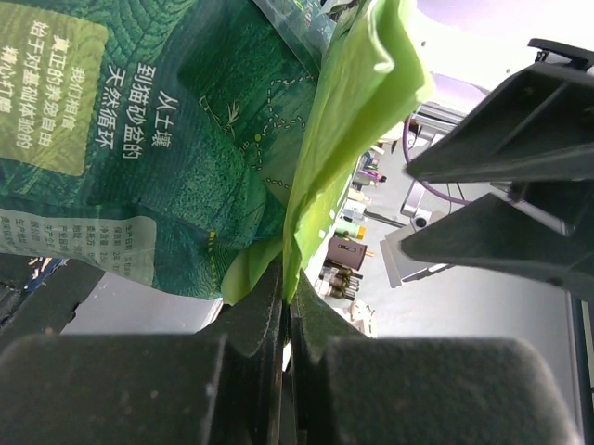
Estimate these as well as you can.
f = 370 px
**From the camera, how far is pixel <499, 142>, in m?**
0.165

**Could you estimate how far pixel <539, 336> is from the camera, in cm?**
268.1

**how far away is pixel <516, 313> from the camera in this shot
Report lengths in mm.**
2742

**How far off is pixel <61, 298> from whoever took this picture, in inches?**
10.0

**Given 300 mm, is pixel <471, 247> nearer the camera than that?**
yes

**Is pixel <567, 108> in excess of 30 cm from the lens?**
no

